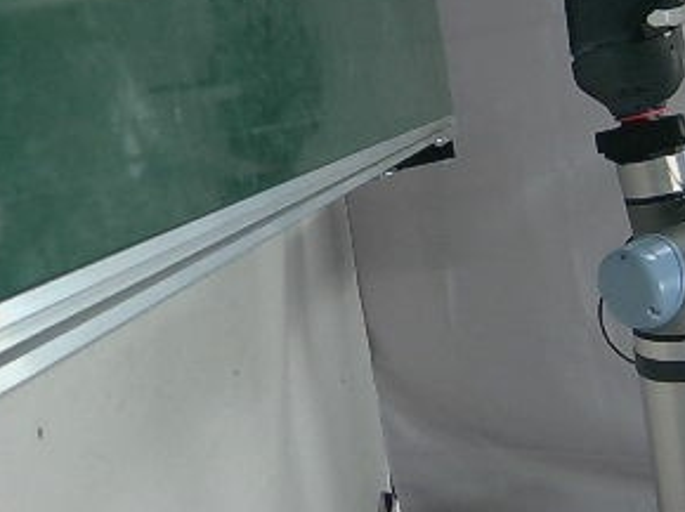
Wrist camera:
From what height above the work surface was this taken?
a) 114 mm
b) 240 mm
a) 114 mm
